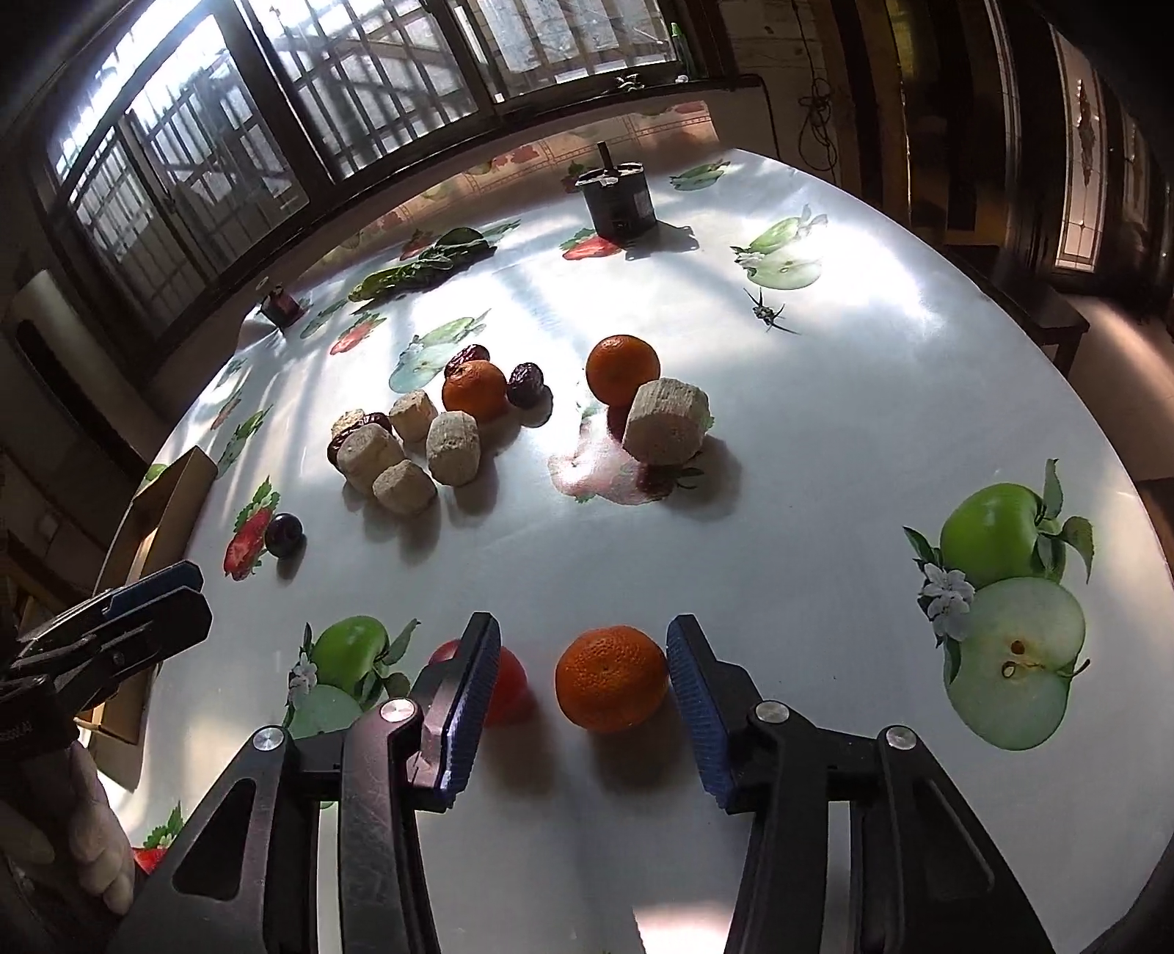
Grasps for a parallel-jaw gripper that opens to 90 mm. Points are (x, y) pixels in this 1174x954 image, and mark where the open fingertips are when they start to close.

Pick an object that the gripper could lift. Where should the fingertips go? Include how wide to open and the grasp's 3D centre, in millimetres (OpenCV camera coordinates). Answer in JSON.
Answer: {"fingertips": [[600, 416], [756, 463]], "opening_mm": 73, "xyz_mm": [37, -28, 176]}

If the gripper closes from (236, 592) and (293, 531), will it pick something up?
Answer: No

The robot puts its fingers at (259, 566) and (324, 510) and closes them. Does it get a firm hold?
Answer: Yes

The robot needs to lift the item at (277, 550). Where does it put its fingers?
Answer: [[268, 572], [311, 508]]

